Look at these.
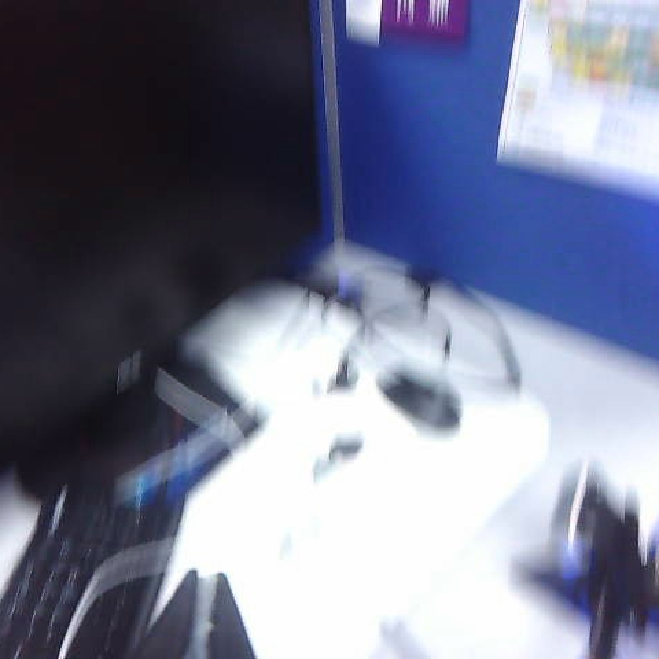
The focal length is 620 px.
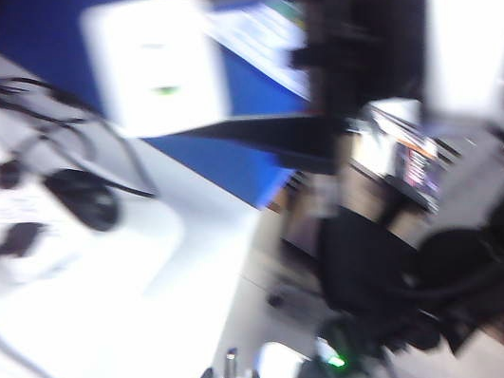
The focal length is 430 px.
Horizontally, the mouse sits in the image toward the left.
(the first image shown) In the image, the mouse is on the right.
